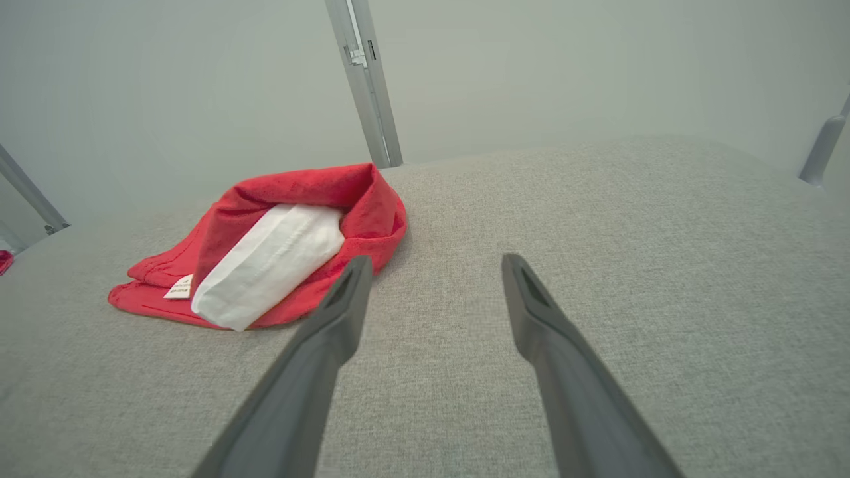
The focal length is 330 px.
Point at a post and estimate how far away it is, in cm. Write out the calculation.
Location: (364, 80)
Edges: (350, 86), (383, 77)
Span in pixels = √((383 − 350)² + (86 − 77)²) = 34 px
Physical span ≈ 6.9 cm
Distance from the camera = focal length × physical span / span in pixels = 330 × 6.9 / 34 = 67.0 cm
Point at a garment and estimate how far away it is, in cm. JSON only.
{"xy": [299, 190], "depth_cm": 21.7}
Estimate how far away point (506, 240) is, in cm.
26.6
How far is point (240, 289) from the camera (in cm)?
20.7
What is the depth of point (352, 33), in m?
0.59
